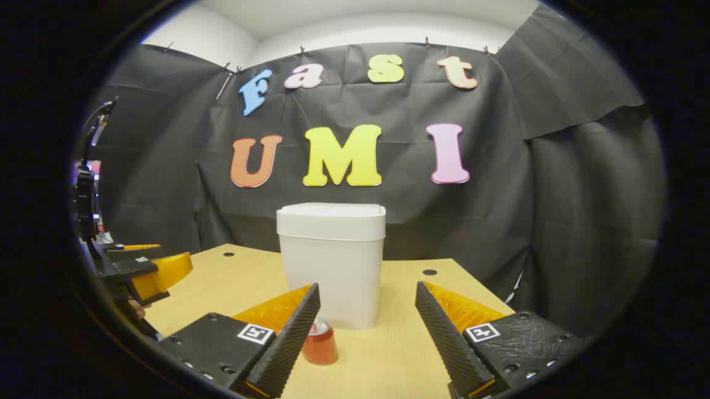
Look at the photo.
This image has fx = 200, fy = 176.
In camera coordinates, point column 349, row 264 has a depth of 332 mm.
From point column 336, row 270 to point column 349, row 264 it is 27 mm.
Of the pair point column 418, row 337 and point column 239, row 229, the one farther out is point column 239, row 229.
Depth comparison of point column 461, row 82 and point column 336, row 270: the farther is point column 461, row 82.
